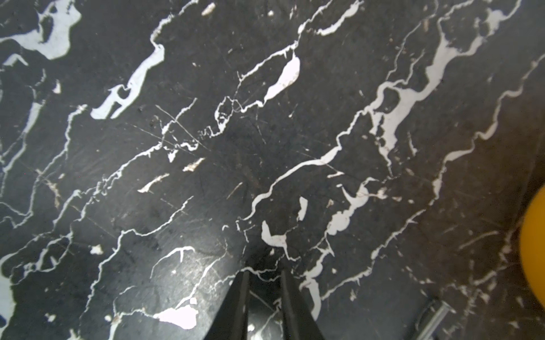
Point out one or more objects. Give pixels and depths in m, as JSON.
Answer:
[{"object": "blurred short grey metal rod", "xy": [433, 320], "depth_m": 0.093}]

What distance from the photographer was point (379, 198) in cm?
9.6

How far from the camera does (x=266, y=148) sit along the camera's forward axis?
0.322ft

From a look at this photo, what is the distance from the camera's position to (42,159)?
0.331 ft

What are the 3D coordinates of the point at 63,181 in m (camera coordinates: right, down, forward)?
(-0.106, 0.005, 0.100)

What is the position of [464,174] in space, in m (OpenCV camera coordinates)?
(0.100, 0.001, 0.095)

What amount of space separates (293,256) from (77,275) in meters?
0.112

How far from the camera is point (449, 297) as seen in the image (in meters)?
0.093

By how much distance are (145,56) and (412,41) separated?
13.9 cm

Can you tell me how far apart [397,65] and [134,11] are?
140mm

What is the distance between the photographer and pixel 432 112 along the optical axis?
97 millimetres

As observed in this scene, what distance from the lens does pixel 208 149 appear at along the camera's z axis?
99mm

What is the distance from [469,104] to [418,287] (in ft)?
0.293

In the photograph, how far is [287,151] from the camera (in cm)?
9.8

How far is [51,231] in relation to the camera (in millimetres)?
100
